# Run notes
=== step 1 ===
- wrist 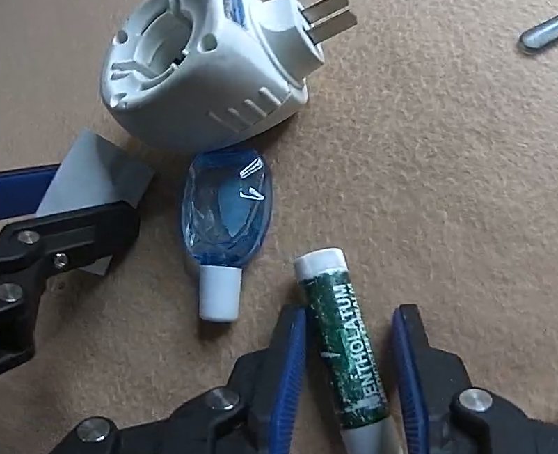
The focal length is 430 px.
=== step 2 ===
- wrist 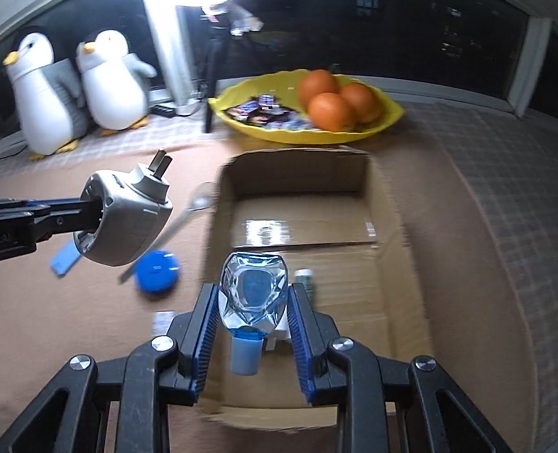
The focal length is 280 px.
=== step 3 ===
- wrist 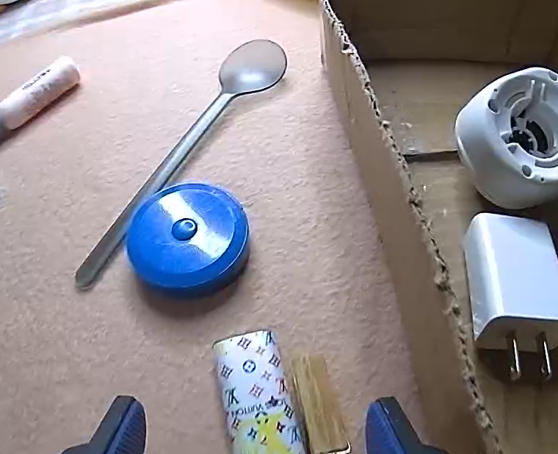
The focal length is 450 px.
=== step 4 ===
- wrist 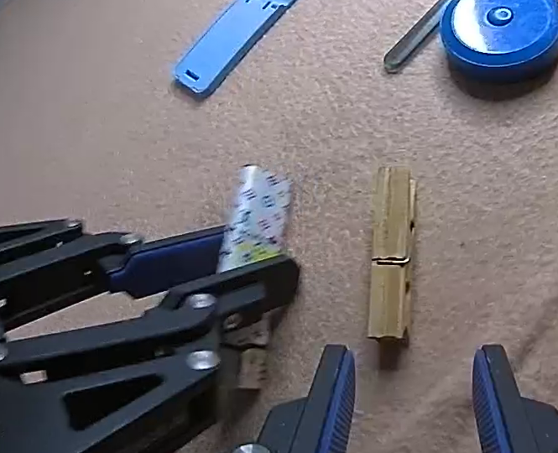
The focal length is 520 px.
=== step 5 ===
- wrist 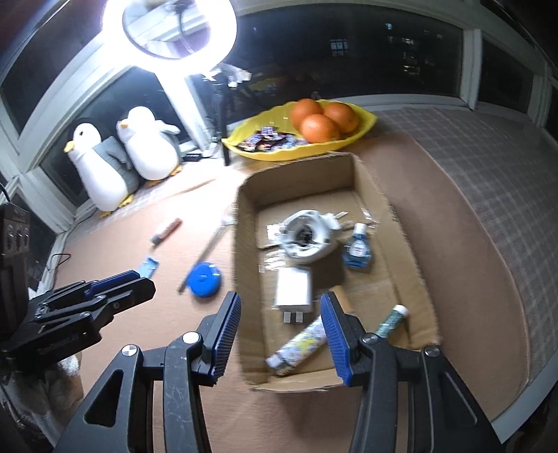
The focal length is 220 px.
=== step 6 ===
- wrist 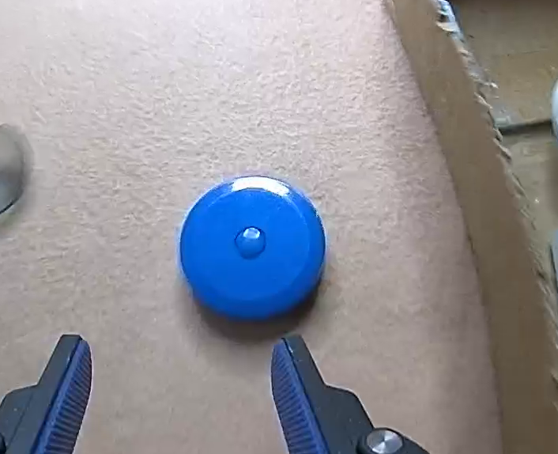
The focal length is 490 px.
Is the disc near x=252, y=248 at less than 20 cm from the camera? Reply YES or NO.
YES.
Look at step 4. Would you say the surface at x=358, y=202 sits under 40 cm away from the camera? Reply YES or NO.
YES.
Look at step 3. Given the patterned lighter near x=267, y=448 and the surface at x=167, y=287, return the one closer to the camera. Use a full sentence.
When the patterned lighter near x=267, y=448 and the surface at x=167, y=287 are compared by distance to the camera, the closer is the patterned lighter near x=267, y=448.
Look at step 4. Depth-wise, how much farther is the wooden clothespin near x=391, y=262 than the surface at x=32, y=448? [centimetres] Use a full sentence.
From the camera, the wooden clothespin near x=391, y=262 is more distant than the surface at x=32, y=448 by 7.2 cm.
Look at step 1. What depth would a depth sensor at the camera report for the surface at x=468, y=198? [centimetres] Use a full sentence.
Relative to the camera, the surface at x=468, y=198 sits at a depth of 12.6 cm.
